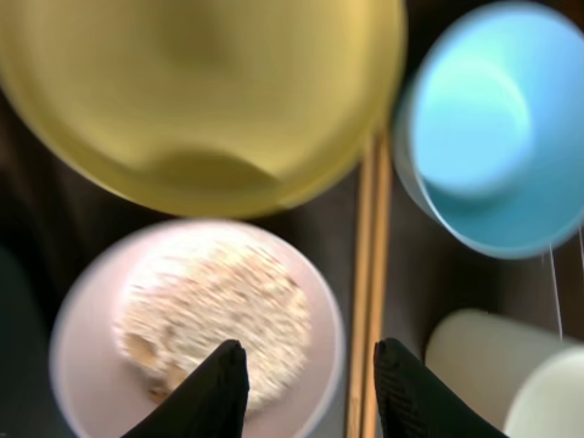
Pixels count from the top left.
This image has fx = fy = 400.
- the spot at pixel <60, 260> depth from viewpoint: 19.9cm
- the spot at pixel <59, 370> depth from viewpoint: 16.8cm
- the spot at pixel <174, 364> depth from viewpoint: 20.9cm
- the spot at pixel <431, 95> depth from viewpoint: 22.2cm
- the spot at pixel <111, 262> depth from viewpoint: 19.1cm
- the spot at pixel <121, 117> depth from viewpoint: 19.5cm
